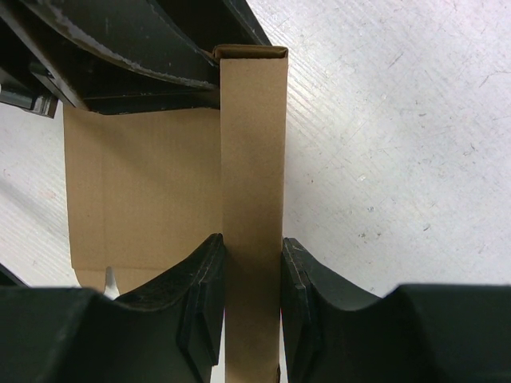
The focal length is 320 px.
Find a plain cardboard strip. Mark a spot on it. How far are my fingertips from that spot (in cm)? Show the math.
Where the fingertips would meet: at (247, 230), depth ≈ 14.9 cm
Plain cardboard strip: at (252, 83), depth ≈ 11.1 cm
Ahead = object depth - fingertip depth = 11.1 - 14.9 = -3.8 cm
Right of the fingertips ≈ 0.2 cm
Down from the fingertips ≈ -5.7 cm
Straight-line distance = sqrt(ahead^2 + right^2 + down^2) = sqrt((-3.8)^2 + 0.2^2 + (-5.7)^2) = 6.9 cm
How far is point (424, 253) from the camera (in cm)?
20.3
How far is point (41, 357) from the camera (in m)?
0.03
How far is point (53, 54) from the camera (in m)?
0.08
